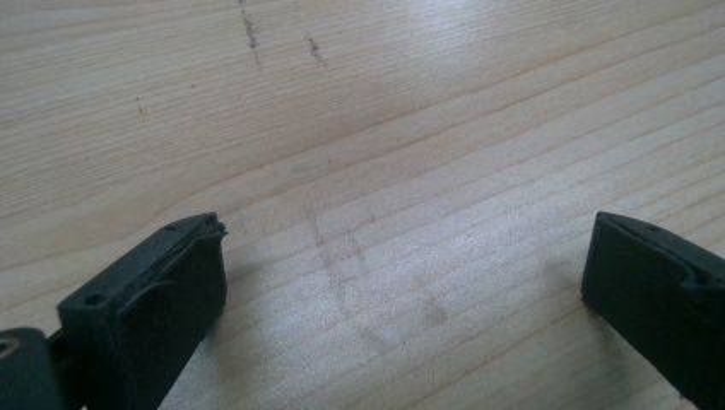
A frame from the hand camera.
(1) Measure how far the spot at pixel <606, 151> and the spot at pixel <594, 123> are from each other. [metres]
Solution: 0.011 m
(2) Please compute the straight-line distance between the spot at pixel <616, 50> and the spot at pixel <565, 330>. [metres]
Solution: 0.107 m
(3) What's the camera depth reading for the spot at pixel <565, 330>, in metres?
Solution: 0.092 m
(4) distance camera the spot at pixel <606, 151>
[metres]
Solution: 0.116 m
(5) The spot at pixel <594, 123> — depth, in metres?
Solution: 0.121 m
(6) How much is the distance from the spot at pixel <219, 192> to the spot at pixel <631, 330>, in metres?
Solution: 0.107 m
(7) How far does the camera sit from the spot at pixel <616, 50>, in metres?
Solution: 0.135 m
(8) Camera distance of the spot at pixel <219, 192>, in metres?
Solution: 0.110 m
